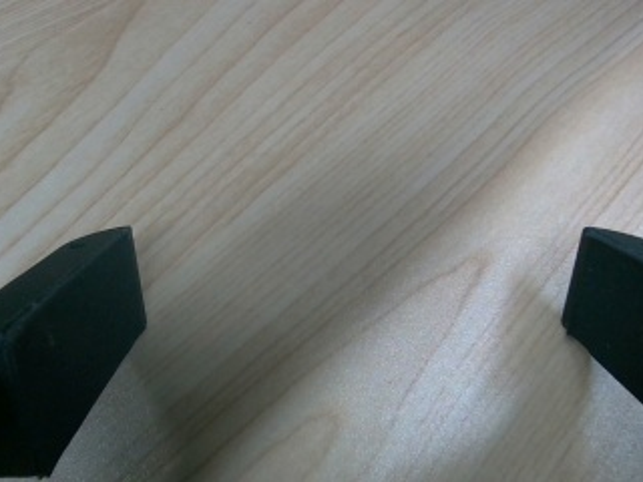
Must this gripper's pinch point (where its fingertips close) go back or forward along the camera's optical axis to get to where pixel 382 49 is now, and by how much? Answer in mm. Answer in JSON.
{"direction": "forward", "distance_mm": 39}

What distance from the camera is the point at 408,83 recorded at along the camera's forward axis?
14.4cm

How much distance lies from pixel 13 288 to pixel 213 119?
8.4cm

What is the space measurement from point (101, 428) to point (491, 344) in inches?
3.71

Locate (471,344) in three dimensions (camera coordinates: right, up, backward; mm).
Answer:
(37, -26, -108)

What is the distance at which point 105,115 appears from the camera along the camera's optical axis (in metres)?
0.136

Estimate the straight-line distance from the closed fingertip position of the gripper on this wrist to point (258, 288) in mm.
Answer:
27

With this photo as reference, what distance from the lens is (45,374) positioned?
6.3cm

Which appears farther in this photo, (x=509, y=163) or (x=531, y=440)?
(x=509, y=163)

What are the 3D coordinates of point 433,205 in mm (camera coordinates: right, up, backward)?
(32, 10, -124)

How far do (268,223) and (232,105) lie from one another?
45 millimetres

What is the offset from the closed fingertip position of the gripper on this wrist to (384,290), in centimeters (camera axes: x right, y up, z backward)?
(0.8, -1.1, -0.2)

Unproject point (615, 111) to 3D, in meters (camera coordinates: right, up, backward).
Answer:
(0.094, 0.042, -0.140)

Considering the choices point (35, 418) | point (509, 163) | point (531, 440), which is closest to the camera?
point (35, 418)

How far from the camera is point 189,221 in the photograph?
0.121 metres

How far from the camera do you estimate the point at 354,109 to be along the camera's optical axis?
139mm

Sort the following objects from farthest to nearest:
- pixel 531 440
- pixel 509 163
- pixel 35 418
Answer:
pixel 509 163
pixel 531 440
pixel 35 418

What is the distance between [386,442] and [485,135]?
0.094 metres

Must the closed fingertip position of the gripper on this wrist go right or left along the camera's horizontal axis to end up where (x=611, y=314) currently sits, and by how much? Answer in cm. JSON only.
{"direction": "right", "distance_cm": 4.5}

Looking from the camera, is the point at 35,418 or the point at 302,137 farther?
the point at 302,137

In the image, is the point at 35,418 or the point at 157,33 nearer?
the point at 35,418

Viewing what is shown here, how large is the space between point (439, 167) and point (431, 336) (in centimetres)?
5.1

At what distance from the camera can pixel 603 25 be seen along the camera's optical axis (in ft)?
0.514

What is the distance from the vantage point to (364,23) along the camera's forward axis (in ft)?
0.511

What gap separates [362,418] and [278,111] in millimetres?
93

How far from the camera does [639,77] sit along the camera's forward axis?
14.6 cm

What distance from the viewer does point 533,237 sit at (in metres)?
0.120
